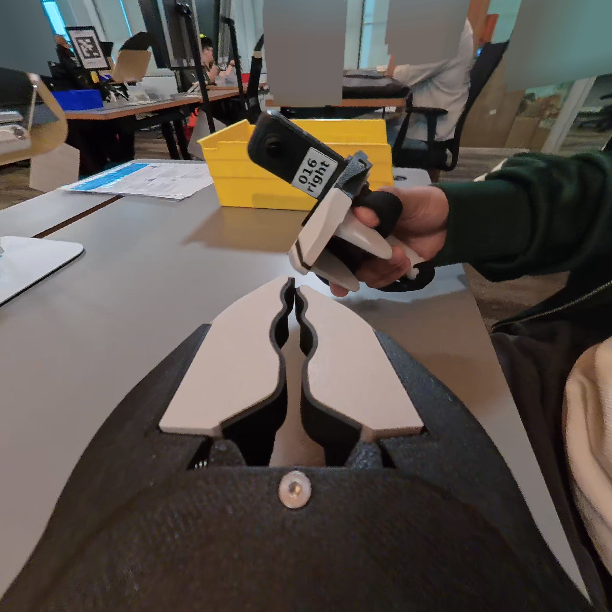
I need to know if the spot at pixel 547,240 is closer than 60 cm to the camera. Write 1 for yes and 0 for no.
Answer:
1
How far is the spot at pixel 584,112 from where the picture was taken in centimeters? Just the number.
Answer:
342.4
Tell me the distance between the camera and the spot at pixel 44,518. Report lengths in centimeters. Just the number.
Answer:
14.8
